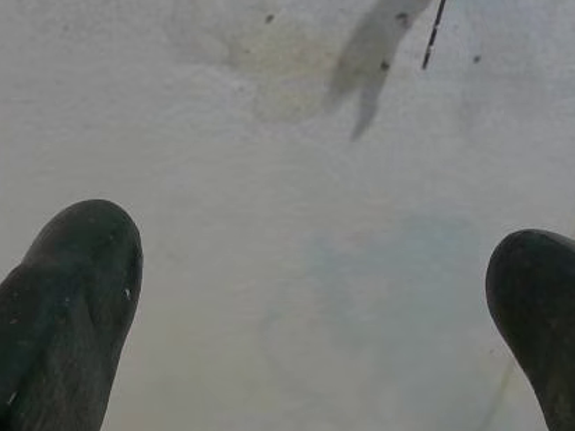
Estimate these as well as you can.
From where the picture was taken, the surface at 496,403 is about 49.9 cm away.
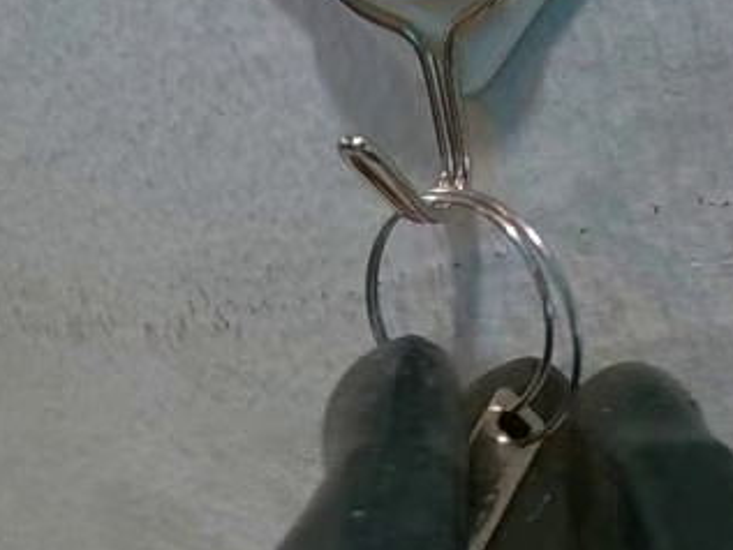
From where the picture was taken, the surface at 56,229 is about 17.7 cm away.
